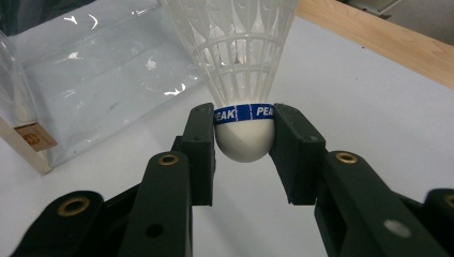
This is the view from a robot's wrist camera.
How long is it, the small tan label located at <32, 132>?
1 in.
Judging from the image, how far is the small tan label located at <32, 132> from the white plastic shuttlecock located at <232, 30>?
8 in.
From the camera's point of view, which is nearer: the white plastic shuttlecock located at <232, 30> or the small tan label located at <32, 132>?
The white plastic shuttlecock.
